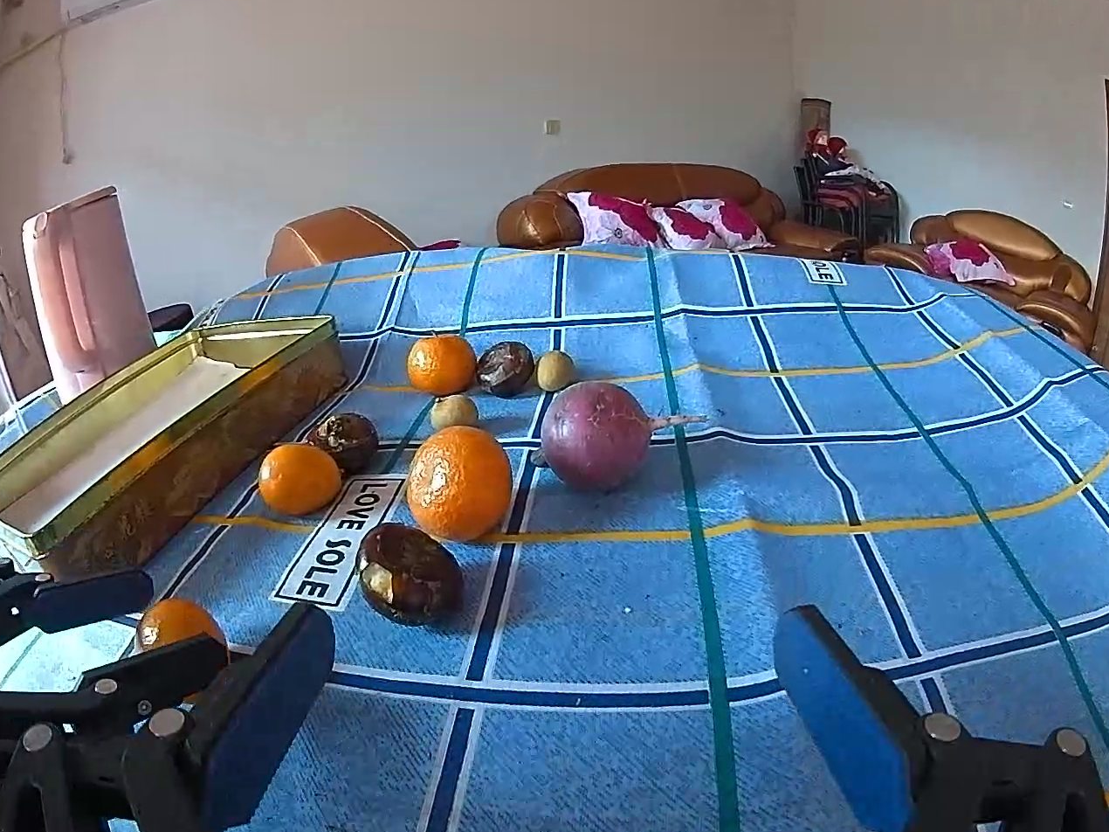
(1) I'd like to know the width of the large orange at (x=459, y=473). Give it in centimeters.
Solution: ~4 cm
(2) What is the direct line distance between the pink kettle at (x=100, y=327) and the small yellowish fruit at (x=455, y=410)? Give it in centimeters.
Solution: ~43 cm
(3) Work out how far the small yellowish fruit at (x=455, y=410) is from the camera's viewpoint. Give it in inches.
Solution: ~12 in
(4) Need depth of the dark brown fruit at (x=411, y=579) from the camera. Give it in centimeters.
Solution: ~18 cm
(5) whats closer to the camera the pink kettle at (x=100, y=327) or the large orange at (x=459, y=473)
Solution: The large orange
